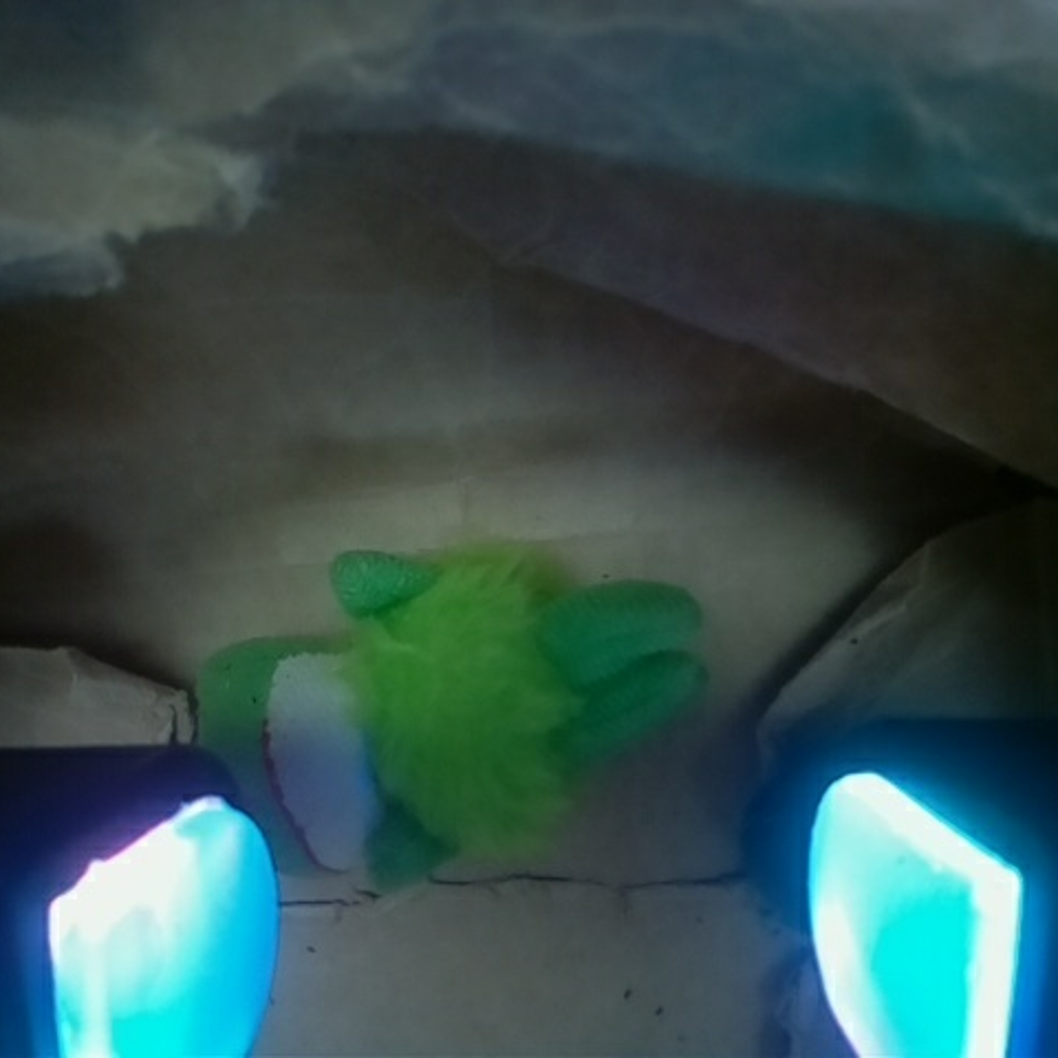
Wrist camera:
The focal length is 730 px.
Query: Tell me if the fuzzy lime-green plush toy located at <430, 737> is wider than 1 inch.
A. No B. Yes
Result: B
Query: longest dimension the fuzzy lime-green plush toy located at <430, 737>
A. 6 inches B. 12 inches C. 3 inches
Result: C
